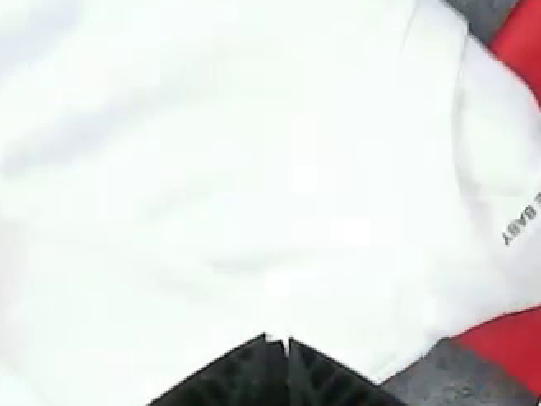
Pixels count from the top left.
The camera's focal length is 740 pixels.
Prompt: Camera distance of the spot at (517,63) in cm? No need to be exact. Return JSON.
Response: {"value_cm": 22}

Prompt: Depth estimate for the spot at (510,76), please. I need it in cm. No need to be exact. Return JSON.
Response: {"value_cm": 21}

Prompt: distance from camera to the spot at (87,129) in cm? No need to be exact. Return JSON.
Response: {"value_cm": 23}

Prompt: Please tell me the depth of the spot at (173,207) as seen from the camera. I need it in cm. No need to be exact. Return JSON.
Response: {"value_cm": 23}

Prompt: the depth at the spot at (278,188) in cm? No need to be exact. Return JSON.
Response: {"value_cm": 23}

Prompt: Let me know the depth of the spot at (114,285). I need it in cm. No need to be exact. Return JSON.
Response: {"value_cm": 24}

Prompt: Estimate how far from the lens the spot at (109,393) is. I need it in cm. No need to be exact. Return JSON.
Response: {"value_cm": 25}

